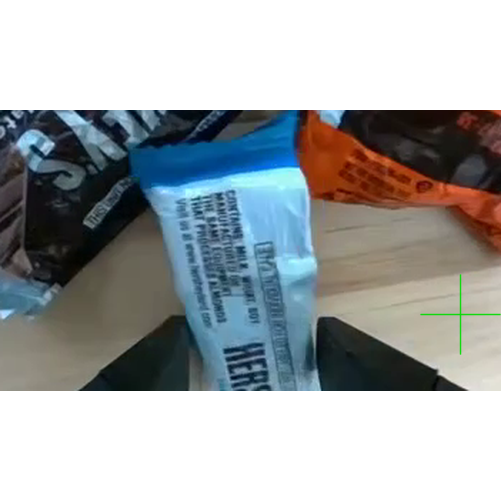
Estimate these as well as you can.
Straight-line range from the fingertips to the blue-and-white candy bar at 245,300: 2.0 cm.
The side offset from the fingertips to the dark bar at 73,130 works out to 3.3 cm left.
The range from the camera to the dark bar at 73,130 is 7.7 cm.
